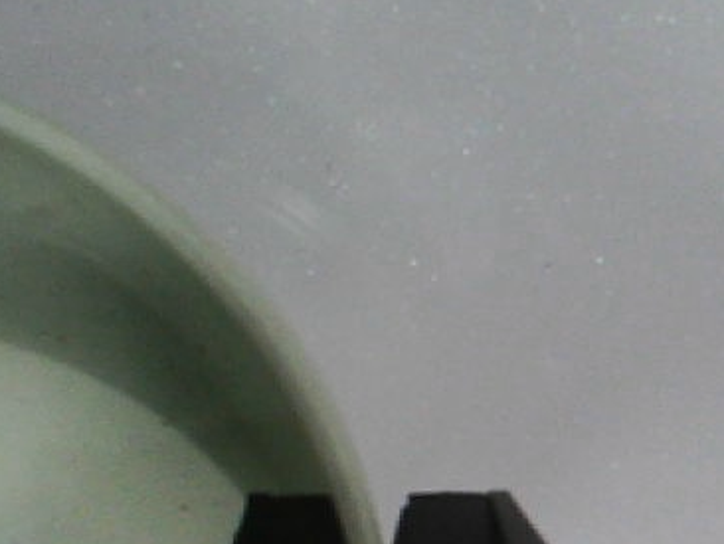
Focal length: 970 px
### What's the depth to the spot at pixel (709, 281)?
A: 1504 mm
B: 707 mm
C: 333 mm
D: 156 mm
D: 156 mm

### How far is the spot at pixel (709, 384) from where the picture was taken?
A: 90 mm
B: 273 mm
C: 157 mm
C: 157 mm

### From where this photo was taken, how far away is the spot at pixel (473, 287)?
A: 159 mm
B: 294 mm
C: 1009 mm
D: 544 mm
A: 159 mm

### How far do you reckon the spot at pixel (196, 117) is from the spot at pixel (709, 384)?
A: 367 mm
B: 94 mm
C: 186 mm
B: 94 mm

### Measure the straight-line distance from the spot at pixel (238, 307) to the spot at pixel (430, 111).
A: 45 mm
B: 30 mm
A: 45 mm

